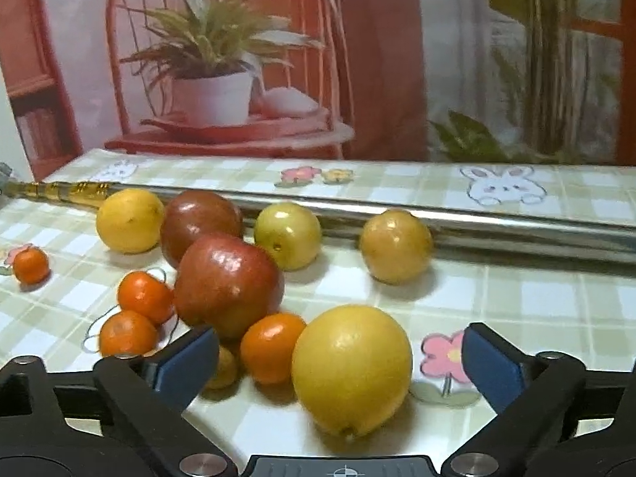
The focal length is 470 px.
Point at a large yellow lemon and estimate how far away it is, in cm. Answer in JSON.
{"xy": [352, 369], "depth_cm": 18.4}
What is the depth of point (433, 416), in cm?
20.8
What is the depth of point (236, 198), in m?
0.374
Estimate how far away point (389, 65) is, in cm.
62.1
